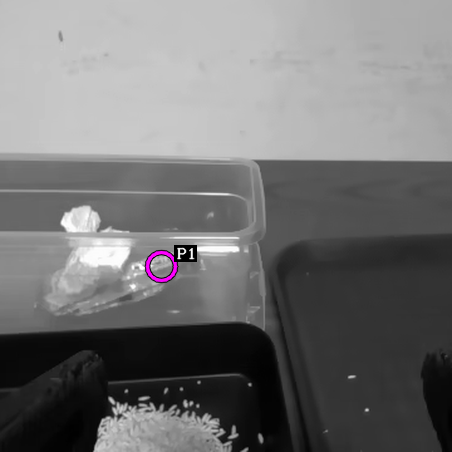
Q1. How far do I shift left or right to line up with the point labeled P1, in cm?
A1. Roughly 7.1 cm left for the point labeled P1.

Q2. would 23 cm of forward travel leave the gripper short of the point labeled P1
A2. no

